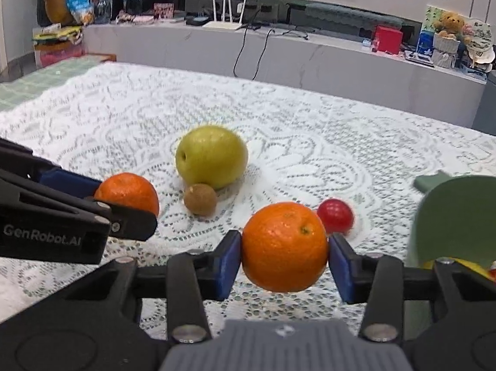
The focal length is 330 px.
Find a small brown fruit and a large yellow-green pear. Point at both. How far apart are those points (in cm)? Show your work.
Small brown fruit: pixel (200, 196), depth ≈ 26.0 cm
Large yellow-green pear: pixel (212, 154), depth ≈ 26.9 cm
Offset in the image plane ≈ 3.5 cm
Depth offset = 26.9 - 26.0 = 0.9 cm
Distance = √(offset in the image plane² + depth offset²) = √(3.5² + 0.9²) = 3.6 cm
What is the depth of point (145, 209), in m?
0.180
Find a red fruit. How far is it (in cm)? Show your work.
Position in the image: (335, 214)
Opposite edges: (328, 199), (344, 233)
Size in pixels = √((344 - 328)² + (233 - 199)²) = 38 px
Actual size ≈ 3.1 cm
Distance = focal length · actual size / size in pixels = 330 · 3.1 / 38 = 26.9 cm
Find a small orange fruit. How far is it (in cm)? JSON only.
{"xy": [285, 241], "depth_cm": 13.0}
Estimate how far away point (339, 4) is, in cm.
158.2
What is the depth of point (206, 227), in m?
0.260
